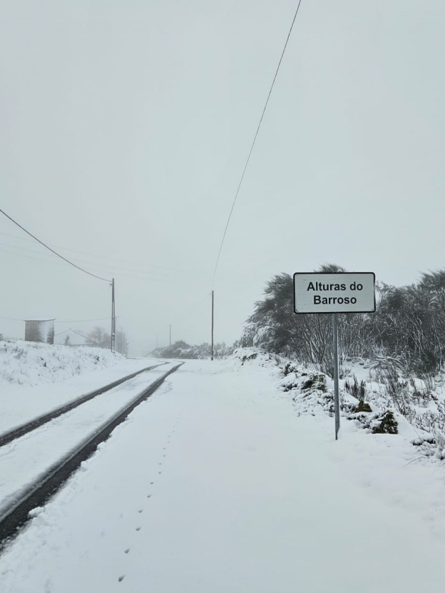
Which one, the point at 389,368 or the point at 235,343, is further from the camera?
the point at 235,343

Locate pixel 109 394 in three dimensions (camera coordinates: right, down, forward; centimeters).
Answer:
(-328, 285, 1058)

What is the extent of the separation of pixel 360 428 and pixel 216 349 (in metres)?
43.9

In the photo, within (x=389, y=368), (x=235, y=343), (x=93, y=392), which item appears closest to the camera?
(x=93, y=392)

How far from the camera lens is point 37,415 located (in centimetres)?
769

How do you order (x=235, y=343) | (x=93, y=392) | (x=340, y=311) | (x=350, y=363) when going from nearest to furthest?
(x=340, y=311) < (x=93, y=392) < (x=350, y=363) < (x=235, y=343)

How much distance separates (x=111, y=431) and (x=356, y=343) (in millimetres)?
16317

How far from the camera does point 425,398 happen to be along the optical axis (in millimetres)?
8801

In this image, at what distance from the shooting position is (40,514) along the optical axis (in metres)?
3.48

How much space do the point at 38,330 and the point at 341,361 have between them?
105 ft

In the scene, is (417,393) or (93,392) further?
(93,392)

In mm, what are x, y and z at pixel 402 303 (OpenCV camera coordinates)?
(10224, 386, 20219)

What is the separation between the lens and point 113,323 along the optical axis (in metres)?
39.2

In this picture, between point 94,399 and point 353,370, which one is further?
point 353,370

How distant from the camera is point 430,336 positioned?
1736cm

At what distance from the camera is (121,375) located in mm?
16033

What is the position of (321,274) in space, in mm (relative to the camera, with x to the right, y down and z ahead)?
(1637, -371, 5922)

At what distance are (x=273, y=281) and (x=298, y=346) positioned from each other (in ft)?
17.4

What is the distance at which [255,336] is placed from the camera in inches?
985

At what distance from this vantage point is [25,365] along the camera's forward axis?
14.0 m

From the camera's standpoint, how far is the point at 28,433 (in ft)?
20.6

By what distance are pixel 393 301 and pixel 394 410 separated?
16.4m

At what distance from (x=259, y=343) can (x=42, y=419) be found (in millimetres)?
18130
